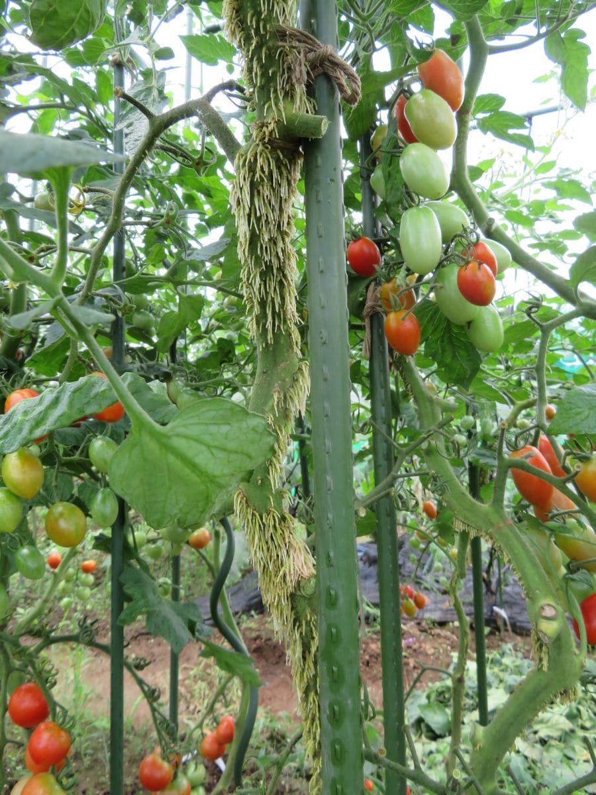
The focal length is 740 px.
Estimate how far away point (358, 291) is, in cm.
49.1
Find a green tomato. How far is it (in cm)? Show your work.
Position in the image: (420, 239)
Edges: (417, 207), (424, 275)
Apparent size = √((424 - 417)² + (275 - 207)²) = 68 px
Actual size ≈ 4.0 cm
Depth = focal length × actual size / apparent size = 740 × 4.0 / 68 = 43.5 cm
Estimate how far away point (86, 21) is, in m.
0.395
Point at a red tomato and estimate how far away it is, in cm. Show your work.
Position in the image: (442, 78)
Edges: (430, 57), (460, 106)
Apparent size = √((460 - 430)² + (106 - 57)²) = 57 px
Actual size ≈ 3.5 cm
Depth = focal length × actual size / apparent size = 740 × 3.5 / 57 = 45.4 cm
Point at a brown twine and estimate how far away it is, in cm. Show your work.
Position in the image: (321, 63)
Edges: (278, 25), (360, 95)
Apparent size = √((360 - 278)² + (95 - 25)²) = 108 px
Actual size ≈ 5.2 cm
Depth = focal length × actual size / apparent size = 740 × 5.2 / 108 = 35.6 cm
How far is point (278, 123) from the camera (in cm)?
35.0
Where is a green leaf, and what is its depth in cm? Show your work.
Position in the image: (190, 462)
Edges: (120, 495), (266, 424)
Apparent size = √((266 - 120)² + (495 - 424)²) = 162 px
Actual size ≈ 6.9 cm
Depth = focal length × actual size / apparent size = 740 × 6.9 / 162 = 31.5 cm
